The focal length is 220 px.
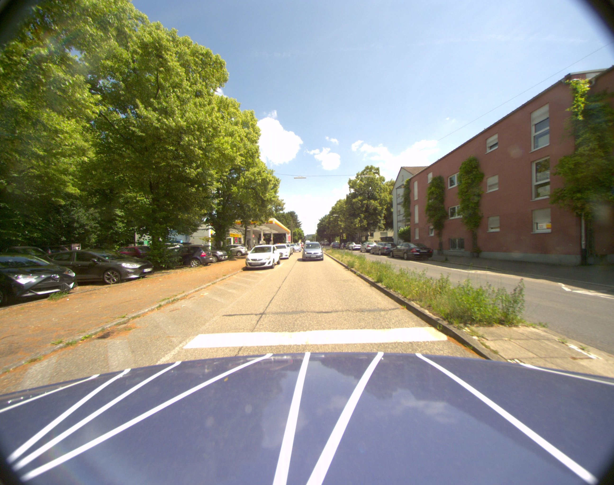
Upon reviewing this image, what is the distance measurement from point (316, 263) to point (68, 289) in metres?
12.9

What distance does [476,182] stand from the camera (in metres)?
16.0

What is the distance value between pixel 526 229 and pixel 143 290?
63.8 ft

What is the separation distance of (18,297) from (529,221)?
21.7m

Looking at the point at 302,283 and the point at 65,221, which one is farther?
the point at 65,221

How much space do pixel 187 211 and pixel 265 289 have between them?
794 centimetres

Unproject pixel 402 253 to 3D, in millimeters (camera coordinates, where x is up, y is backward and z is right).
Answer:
(-719, -17937, 7880)

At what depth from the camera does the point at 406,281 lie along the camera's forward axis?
737cm

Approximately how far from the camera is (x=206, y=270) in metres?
13.2

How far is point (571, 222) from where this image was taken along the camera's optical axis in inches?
410

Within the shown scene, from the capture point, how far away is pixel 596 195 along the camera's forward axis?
9.64 m

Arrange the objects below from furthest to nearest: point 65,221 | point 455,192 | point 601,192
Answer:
point 65,221 → point 455,192 → point 601,192

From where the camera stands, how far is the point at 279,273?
11635 mm

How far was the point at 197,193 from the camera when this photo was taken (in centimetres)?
1115

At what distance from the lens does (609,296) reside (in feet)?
20.3

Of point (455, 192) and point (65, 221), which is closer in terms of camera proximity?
point (455, 192)

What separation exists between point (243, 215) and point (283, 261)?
19.3 ft

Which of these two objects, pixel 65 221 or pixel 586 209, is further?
pixel 65 221

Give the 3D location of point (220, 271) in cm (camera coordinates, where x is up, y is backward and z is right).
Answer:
(-159, -1282, -520)

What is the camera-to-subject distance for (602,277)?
27.7 ft

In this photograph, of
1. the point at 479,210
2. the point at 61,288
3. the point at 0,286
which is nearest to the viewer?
the point at 0,286

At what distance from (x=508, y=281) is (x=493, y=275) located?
5.40 ft

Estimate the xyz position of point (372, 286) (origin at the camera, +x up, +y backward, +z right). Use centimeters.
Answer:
(-141, -724, 215)
